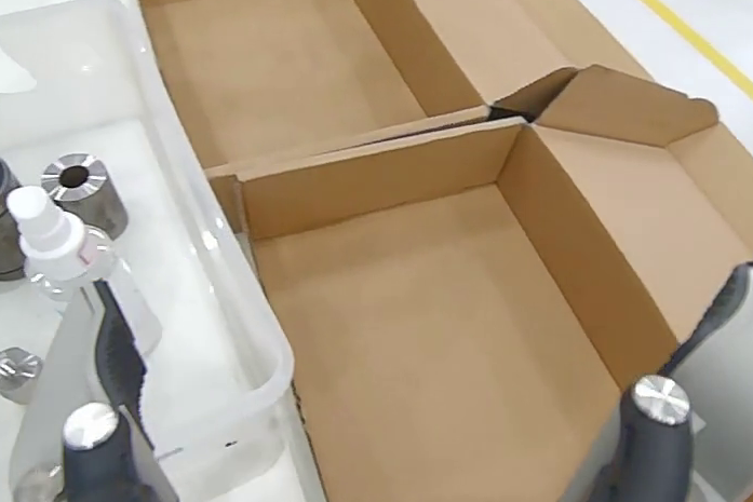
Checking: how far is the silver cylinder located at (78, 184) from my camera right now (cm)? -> 33.6 centimeters or so.
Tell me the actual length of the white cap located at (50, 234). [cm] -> About 4.3 centimeters, I think.
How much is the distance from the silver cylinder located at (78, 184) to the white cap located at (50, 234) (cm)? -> Around 13.7 centimeters.
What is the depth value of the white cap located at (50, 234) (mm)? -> Around 219 millimeters.
